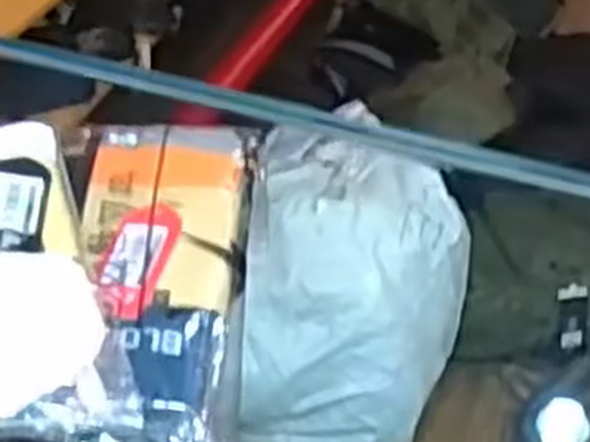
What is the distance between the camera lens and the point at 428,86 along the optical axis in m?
2.001

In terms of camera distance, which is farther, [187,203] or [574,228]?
[574,228]

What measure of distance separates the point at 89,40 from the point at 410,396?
887 millimetres

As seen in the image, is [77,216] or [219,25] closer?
[77,216]

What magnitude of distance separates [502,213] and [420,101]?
0.808 ft

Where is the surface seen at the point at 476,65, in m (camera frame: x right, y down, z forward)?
(0.341, -0.291, 2.025)

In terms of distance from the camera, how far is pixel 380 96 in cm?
208.1

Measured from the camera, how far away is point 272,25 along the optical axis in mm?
2426

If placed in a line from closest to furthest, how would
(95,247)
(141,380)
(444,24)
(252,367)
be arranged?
(141,380)
(95,247)
(252,367)
(444,24)

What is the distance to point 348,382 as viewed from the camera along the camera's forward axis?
1703 mm

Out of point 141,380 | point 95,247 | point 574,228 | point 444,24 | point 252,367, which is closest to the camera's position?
point 141,380

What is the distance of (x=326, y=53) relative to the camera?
8.071ft

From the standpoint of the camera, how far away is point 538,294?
1.918 metres

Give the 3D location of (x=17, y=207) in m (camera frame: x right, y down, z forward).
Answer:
(-0.118, -0.006, 0.489)

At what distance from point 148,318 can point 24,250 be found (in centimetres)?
5.9

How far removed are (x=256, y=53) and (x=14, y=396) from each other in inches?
79.15

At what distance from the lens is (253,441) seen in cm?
171.2

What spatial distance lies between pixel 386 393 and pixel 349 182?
33.5 cm

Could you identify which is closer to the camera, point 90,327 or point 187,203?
point 90,327

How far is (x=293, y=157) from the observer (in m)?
1.759

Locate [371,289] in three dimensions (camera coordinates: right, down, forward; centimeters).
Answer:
(12.0, 10.4, 170.1)

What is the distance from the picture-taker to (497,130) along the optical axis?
1972 millimetres

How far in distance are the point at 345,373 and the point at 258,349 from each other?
140 millimetres
